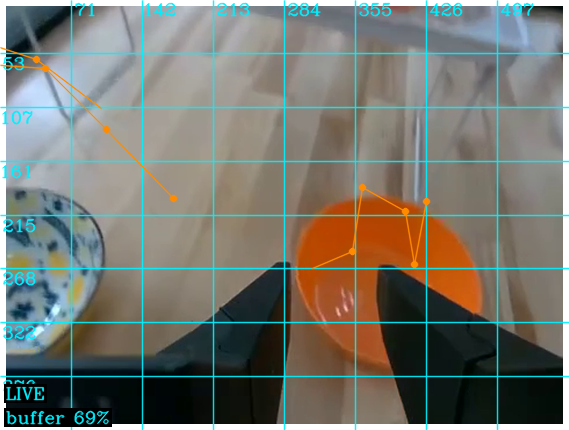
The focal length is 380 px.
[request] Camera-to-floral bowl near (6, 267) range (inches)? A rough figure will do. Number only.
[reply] 10
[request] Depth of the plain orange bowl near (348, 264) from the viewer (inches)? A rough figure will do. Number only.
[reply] 11
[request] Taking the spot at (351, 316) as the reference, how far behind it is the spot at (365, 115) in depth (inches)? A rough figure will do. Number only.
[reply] 5
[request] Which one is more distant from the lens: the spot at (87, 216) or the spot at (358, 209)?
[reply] spot at (358, 209)
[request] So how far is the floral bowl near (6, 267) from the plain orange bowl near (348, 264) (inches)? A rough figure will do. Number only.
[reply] 9
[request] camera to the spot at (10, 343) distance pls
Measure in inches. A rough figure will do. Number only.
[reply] 9
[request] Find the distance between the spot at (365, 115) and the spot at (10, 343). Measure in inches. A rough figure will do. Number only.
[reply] 14
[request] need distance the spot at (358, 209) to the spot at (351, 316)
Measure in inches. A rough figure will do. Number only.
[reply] 3
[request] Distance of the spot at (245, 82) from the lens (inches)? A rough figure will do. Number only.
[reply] 16
